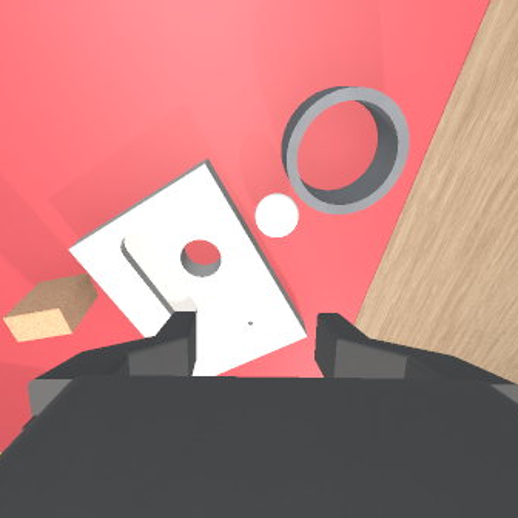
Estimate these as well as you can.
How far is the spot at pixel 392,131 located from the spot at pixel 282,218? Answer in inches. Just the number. 4.1
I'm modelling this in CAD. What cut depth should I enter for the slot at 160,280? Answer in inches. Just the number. 0.5
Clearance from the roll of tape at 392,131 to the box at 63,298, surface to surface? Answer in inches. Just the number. 9.1
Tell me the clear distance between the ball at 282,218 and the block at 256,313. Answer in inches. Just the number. 0.4
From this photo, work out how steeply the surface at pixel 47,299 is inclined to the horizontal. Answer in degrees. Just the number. 90
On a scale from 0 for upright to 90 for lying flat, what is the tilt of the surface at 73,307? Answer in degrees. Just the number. 0
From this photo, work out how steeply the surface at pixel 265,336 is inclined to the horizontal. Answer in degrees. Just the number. 0
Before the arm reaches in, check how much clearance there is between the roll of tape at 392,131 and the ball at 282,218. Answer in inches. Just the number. 0.3
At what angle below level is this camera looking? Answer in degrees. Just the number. 65
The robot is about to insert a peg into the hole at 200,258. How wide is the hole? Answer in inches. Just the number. 1.6
